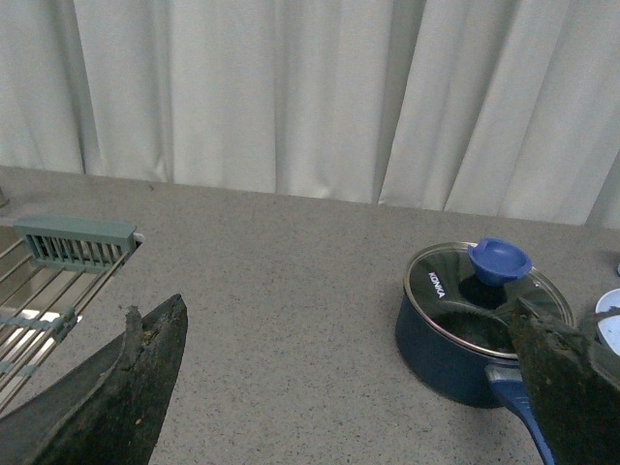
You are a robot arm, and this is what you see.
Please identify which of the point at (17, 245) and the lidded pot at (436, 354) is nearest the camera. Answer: Pretty sure it's the lidded pot at (436, 354).
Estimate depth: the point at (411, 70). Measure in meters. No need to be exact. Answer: It's roughly 0.59 m from the lens.
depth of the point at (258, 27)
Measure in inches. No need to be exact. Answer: Looks like 23 in.
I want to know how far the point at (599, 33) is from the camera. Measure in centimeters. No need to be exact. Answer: It's 55 cm away.
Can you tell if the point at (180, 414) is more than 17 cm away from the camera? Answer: yes
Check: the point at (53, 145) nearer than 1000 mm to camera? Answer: yes
